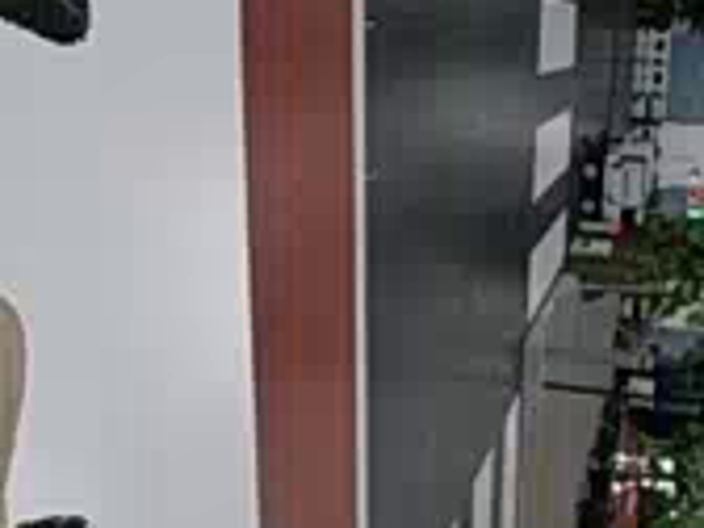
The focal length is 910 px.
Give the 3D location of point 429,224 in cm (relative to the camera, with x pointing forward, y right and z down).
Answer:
(416.8, 36.6, -18.3)

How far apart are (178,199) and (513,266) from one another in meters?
5.757

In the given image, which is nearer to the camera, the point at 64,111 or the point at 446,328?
the point at 64,111

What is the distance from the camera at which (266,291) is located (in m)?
2.732

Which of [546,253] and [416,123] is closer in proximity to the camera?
[416,123]

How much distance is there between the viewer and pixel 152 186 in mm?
474

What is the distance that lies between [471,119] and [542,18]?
2248mm

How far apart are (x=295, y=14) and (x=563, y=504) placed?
7.826 meters

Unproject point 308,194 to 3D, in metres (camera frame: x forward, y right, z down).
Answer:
(2.916, -0.130, -0.219)

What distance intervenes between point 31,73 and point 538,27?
6355mm

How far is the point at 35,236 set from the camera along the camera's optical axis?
39.8 cm

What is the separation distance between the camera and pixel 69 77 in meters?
0.405

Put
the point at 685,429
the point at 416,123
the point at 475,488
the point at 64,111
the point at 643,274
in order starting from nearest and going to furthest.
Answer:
1. the point at 64,111
2. the point at 416,123
3. the point at 475,488
4. the point at 643,274
5. the point at 685,429

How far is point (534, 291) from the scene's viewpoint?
278.56 inches

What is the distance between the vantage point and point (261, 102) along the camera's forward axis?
8.548 ft

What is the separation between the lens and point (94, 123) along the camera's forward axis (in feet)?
1.392

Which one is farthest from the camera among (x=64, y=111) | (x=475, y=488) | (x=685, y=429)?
(x=685, y=429)

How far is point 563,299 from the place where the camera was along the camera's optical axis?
825.6cm

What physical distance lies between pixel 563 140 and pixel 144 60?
775.0cm

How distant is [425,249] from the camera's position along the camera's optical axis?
4.151 meters

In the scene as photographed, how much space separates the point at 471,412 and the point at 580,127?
4.512 metres

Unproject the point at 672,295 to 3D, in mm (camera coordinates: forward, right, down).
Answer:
(8888, 3249, 316)
